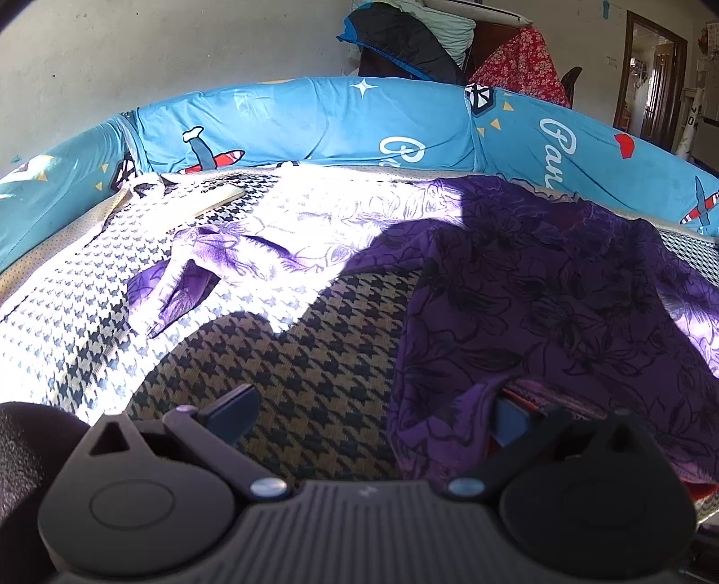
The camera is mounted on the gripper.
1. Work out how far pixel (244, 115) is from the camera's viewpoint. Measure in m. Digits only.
0.511
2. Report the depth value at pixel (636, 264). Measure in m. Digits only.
0.356
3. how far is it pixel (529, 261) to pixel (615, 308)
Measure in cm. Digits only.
12.0
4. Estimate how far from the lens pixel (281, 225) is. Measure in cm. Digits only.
36.7
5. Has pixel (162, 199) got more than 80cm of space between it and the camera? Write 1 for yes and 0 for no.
0
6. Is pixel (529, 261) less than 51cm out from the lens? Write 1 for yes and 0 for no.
1
